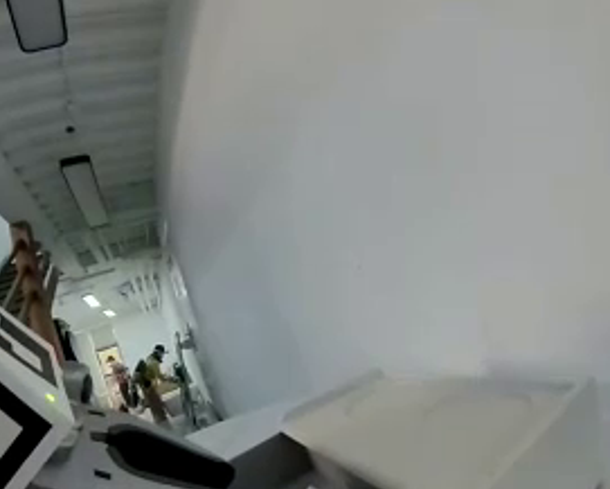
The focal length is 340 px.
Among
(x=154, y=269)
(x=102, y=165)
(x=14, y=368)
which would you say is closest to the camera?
(x=14, y=368)

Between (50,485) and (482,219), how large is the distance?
47.0 centimetres

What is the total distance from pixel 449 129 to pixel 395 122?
9.9 cm

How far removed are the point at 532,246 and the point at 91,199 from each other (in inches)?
105.91

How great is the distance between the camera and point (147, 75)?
190.7cm

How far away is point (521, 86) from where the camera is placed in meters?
0.33

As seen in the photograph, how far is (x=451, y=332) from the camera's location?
0.48 meters

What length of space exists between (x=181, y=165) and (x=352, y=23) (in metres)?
1.54

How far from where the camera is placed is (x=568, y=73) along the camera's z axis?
0.936 feet

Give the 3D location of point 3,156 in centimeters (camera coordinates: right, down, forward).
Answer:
(-199.9, -69.5, 188.9)

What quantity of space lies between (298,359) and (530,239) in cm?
80.8

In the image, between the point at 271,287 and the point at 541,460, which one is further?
the point at 271,287

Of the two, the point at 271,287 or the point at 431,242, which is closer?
the point at 431,242

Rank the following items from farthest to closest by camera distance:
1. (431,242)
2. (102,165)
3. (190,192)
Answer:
(102,165) > (190,192) > (431,242)

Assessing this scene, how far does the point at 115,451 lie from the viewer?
0.15 meters

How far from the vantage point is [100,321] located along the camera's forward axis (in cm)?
363.6

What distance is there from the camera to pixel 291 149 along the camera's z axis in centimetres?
79.5

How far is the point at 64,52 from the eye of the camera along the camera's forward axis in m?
1.52

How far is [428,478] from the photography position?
148 millimetres

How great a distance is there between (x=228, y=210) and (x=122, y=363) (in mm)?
3278

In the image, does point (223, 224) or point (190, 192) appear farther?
point (190, 192)

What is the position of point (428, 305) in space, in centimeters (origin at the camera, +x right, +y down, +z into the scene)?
(19.4, 9.0, 51.0)

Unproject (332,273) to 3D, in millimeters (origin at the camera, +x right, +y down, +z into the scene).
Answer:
(60, 63, 748)
